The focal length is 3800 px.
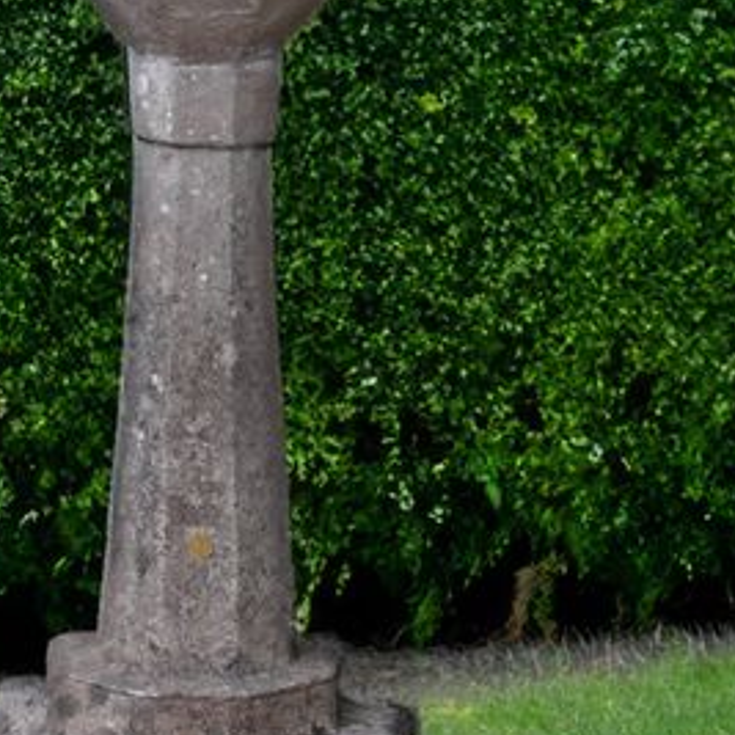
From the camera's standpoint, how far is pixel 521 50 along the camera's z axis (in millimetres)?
7427

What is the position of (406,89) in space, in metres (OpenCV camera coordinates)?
(0.08, -0.54, 7.40)

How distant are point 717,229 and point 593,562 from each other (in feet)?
2.46

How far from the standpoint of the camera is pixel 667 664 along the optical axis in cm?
774

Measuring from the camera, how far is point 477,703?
24.7 feet

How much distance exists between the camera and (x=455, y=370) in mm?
7608

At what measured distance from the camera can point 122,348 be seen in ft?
22.9

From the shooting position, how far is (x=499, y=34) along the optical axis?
24.3 ft

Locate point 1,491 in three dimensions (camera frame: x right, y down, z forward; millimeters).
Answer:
(-722, 245, 7485)

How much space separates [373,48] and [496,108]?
279 millimetres

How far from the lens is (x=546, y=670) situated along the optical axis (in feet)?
25.5

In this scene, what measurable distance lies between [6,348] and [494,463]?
101cm

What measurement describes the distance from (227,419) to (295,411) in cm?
115

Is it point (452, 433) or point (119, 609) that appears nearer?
point (119, 609)

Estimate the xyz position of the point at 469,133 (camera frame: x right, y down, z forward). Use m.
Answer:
(0.20, -0.46, 7.44)

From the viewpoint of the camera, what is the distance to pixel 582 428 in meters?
7.66

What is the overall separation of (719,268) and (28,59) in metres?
1.45

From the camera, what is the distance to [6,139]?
732 cm

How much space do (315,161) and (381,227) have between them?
190mm

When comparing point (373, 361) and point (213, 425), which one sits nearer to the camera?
point (213, 425)

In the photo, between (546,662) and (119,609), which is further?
(546,662)
